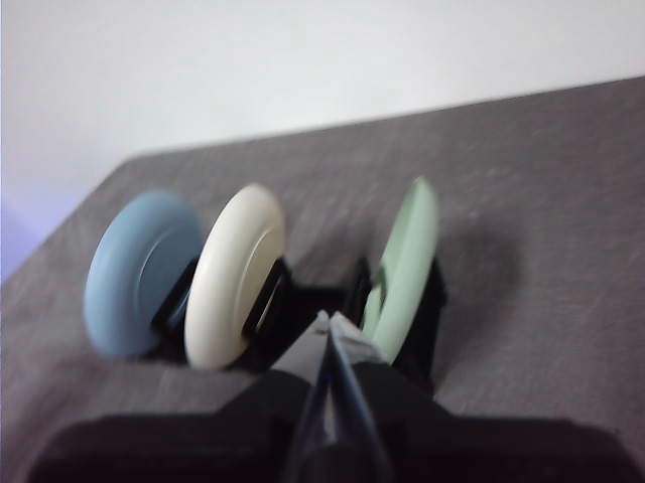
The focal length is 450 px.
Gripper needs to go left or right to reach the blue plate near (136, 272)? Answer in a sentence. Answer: It's left for the blue plate near (136, 272).
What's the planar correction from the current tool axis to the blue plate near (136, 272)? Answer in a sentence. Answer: Move the gripper 191 mm to the left and 120 mm down.
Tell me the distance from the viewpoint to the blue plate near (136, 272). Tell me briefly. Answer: Somewhere near 450 mm.
